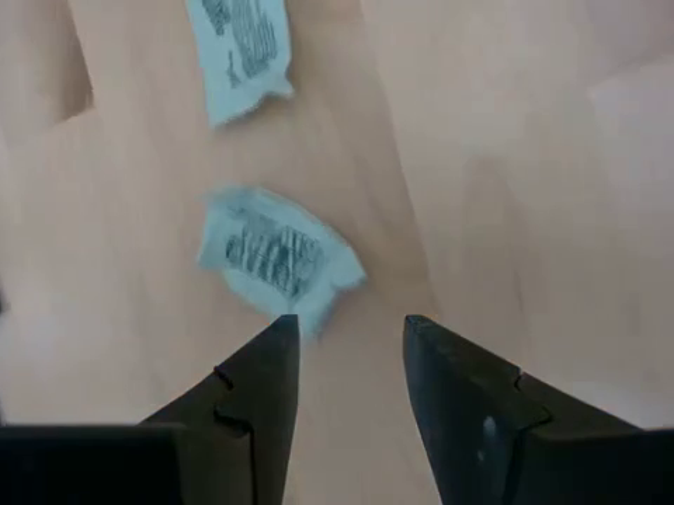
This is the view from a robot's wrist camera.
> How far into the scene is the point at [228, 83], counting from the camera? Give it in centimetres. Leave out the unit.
14.6
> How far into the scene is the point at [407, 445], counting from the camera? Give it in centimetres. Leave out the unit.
14.5
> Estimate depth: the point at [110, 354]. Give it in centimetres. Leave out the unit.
17.5
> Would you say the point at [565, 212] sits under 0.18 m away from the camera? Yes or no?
Yes.
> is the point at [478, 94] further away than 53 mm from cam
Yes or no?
Yes.
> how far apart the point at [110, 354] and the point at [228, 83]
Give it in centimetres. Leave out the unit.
11.4
